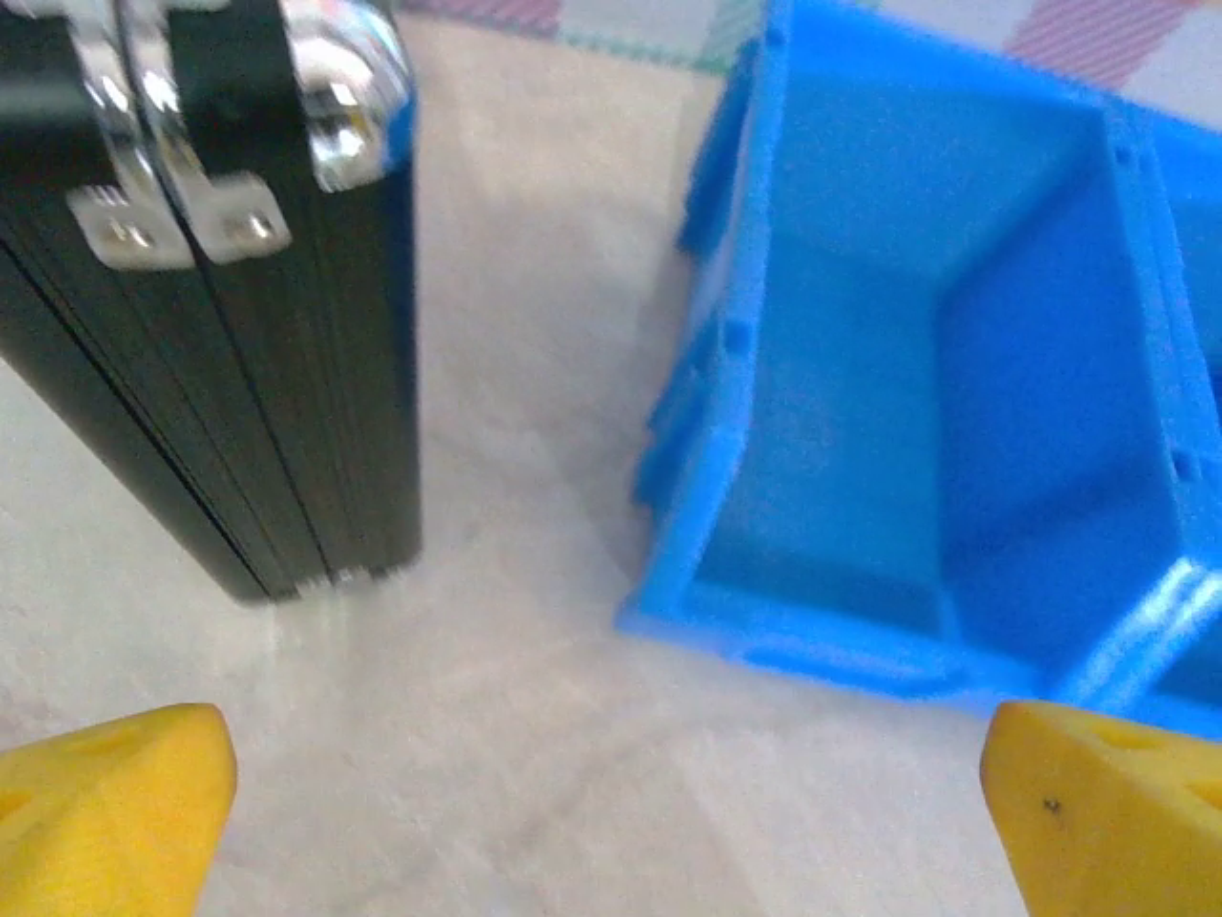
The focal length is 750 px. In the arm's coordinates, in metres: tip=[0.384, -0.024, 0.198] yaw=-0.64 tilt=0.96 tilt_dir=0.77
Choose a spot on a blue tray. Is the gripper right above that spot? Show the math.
Blue tray: at (930, 472)
Spot straight below the gripper: (482, 812)
Error right in the picture ≈ 0.191 m
Error up in the picture ≈ 0.140 m
Picture right, in the arm's axes = (cos(yaw), sin(yaw)) = (cos(-0.64), sin(-0.64)) = (0.802, -0.597)
Picture up, in the arm's axes = (-sin(yaw), cos(yaw)) = (0.597, 0.802)
Move = error right · picture right + error up · picture up = 0.191 · (0.802, -0.597) + 0.140 · (0.597, 0.802) = (0.237, -0.002) m
Target = tip + move = (0.384, -0.024) + (0.237, -0.002) = (0.621, -0.026) m
Distance to move = √(0.237² + (-0.002)²) = 0.237 m
Lined up (within 0.02 m)? 0.237 ≥ 0.02, so no
